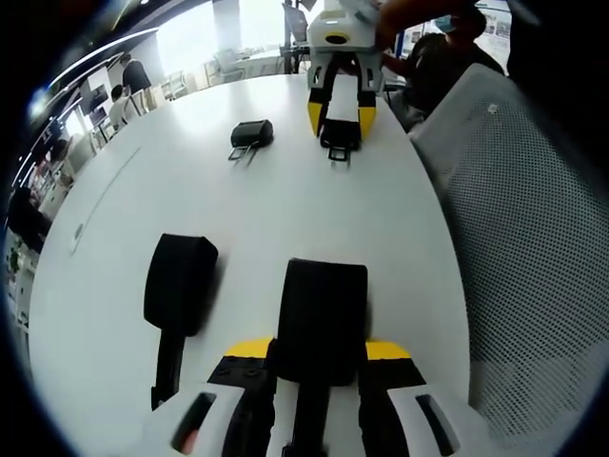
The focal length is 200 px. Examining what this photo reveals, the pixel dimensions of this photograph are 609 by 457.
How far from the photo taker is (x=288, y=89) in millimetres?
369

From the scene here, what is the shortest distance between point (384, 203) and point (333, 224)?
0.191ft

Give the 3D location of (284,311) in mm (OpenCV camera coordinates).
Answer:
(-16, 36, 102)

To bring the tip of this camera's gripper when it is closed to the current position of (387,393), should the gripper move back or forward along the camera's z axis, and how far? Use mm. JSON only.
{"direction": "back", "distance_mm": 61}

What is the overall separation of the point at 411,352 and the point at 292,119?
0.330 meters

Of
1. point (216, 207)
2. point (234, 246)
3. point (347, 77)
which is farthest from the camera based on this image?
point (347, 77)

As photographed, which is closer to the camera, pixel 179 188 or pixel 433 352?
pixel 433 352

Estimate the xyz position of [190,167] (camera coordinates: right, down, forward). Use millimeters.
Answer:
(-161, -99, 214)

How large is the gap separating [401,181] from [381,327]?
0.156 m

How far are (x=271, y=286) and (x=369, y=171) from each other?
6.20 inches

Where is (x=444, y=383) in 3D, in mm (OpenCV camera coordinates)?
(98, 105, 100)

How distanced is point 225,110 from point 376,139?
0.969 ft

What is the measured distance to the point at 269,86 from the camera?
0.397 metres

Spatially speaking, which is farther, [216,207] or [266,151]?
[266,151]

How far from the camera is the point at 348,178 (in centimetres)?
20.0

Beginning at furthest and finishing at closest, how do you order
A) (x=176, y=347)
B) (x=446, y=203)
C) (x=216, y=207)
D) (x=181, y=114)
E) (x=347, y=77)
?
(x=347, y=77), (x=181, y=114), (x=446, y=203), (x=216, y=207), (x=176, y=347)

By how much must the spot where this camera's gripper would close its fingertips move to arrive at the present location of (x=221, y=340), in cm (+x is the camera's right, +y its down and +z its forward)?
(-6.8, 0.9, 0.2)

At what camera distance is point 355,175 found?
203 mm

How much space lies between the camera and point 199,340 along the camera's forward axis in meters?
0.116

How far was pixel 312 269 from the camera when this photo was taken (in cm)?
11.1

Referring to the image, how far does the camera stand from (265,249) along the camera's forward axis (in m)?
0.155

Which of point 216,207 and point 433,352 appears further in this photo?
point 216,207

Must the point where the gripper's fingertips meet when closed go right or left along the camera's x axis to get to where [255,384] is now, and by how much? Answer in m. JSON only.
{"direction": "left", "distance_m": 0.026}

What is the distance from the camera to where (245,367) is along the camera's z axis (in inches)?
2.79

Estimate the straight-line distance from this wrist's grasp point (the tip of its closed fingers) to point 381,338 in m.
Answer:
0.043

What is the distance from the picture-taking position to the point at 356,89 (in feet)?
1.285

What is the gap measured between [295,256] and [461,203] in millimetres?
193
